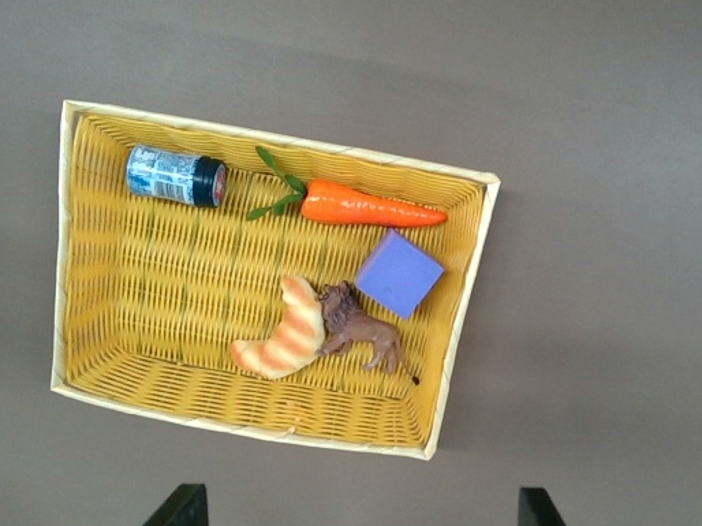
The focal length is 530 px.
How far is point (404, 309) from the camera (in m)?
0.51
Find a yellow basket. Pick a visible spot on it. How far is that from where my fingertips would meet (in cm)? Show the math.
Where the fingertips would meet: pixel (368, 499), depth ~ 16.4 cm
Yellow basket: pixel (66, 250), depth ~ 48.8 cm
Forward = object depth - fingertip depth = 48.8 - 16.4 = 32.4 cm
Right of the fingertips ~ -30.3 cm
Down from the fingertips ~ -11.2 cm
Distance = sqrt(forward**2 + right**2 + down**2) = sqrt(32.4**2 + (-30.3)**2 + (-11.2)**2) = 45.8 cm
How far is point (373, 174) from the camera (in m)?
0.49
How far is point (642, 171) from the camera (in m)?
0.55
